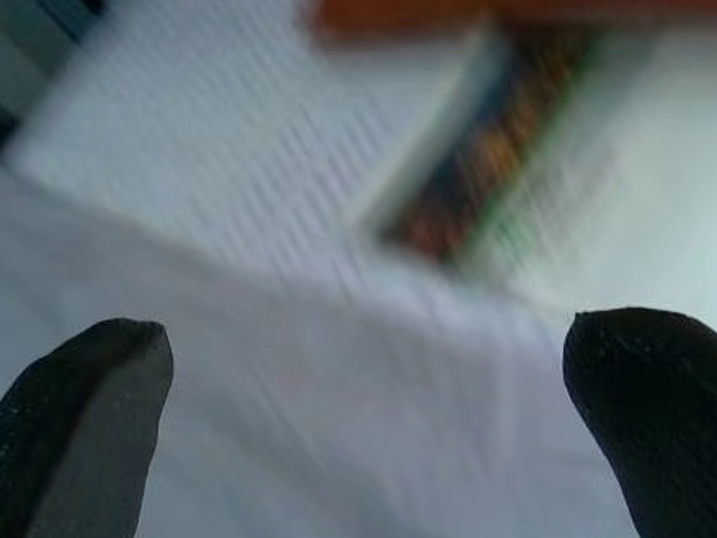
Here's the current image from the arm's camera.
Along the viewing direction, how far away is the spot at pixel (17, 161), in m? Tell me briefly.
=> The depth of the spot at pixel (17, 161) is 0.930 m.
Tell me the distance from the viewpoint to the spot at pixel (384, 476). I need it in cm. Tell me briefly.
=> The spot at pixel (384, 476) sits 33.4 cm from the camera.
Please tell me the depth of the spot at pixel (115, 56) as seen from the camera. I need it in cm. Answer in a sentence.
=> From where the picture was taken, the spot at pixel (115, 56) is about 98.7 cm away.
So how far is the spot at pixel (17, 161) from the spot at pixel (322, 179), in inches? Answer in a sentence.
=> In the real scene, the spot at pixel (17, 161) and the spot at pixel (322, 179) are separated by 23.2 in, point to point.
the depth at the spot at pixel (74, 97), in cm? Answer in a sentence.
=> In camera coordinates, the spot at pixel (74, 97) has a depth of 98.5 cm.
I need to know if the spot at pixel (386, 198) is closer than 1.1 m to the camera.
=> yep
